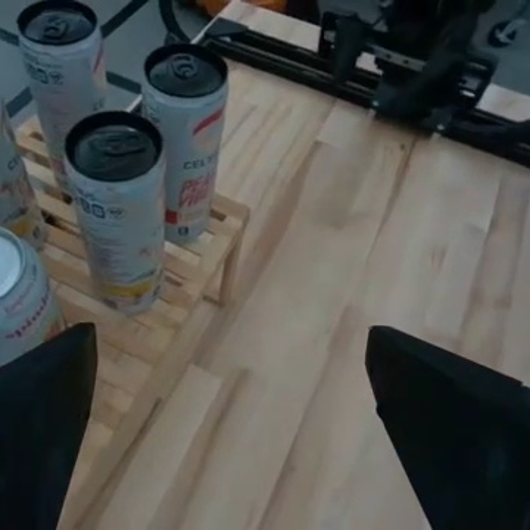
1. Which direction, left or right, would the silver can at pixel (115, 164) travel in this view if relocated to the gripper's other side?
right
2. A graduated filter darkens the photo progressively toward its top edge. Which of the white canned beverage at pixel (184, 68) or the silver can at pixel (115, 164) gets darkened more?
the white canned beverage
